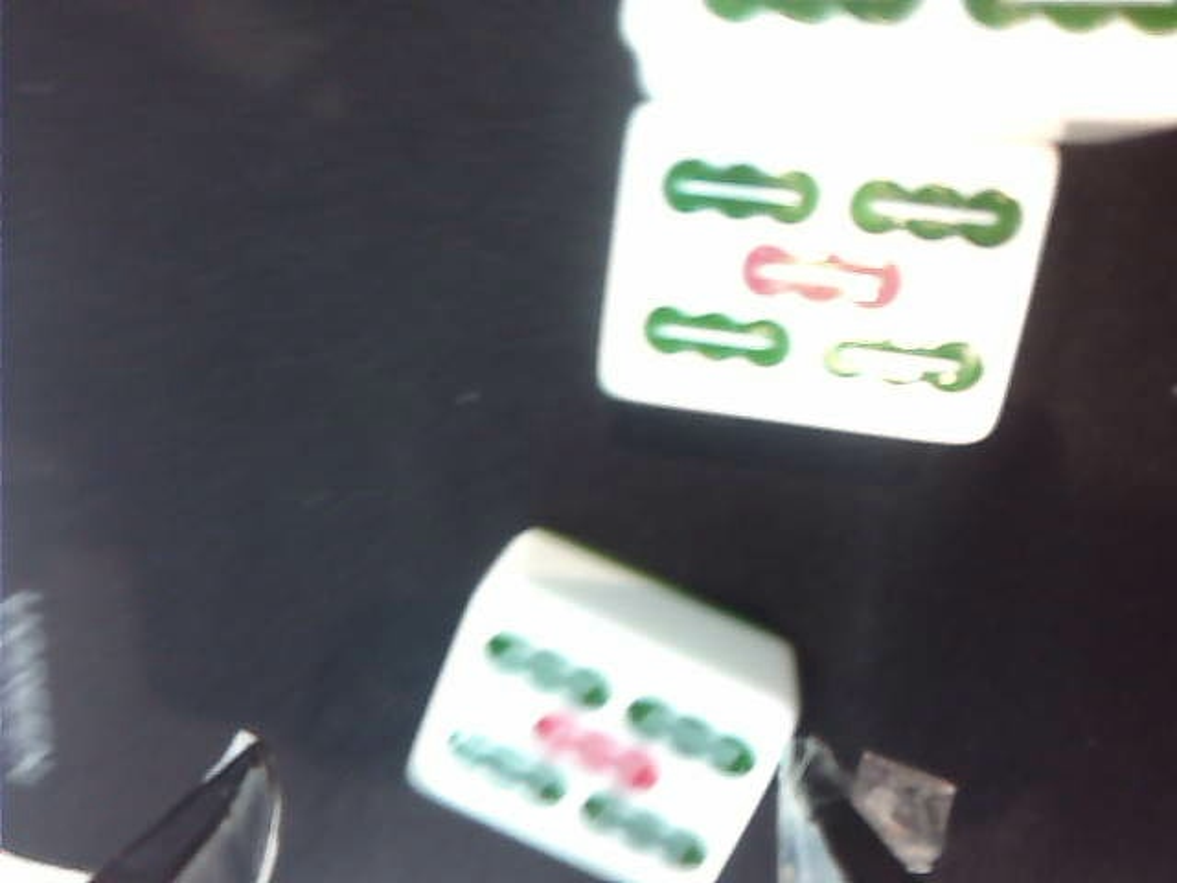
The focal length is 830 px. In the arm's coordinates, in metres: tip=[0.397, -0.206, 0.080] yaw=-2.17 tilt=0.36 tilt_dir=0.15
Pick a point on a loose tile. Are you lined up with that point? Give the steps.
Loose tile: pixel (604, 723)
Spot straight below the gripper: (563, 706)
Offset right in the picture ≈ 0.005 m
Offset up in the picture ≈ -0.002 m
Picture right, in the arm's axes = (cos(yaw), sin(yaw)) = (cos(-2.17), sin(-2.17)) = (-0.564, -0.826)
Picture up, in the arm's axes = (-sin(yaw), cos(yaw)) = (0.826, -0.564)
Move = offset right × picture right + offset up × picture up = 0.005 × (-0.564, -0.826) + (-0.002) × (0.826, -0.564) = (-0.004, -0.003) m
New position = tip + move = (0.397, -0.206) + (-0.004, -0.003) = (0.393, -0.209) m
Distance to move = √((-0.004)² + (-0.003)²) = 0.005 m
Lined up (within 0.02 m)? 0.005 < 0.02, so yes
